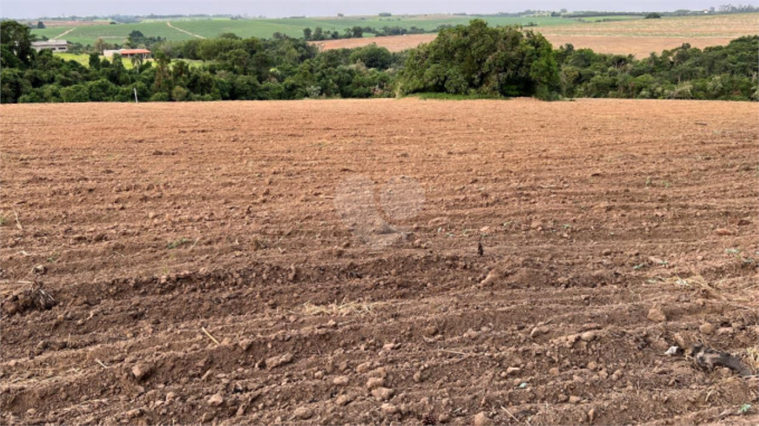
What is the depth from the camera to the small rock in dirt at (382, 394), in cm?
319.1
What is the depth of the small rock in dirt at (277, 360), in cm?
349.0
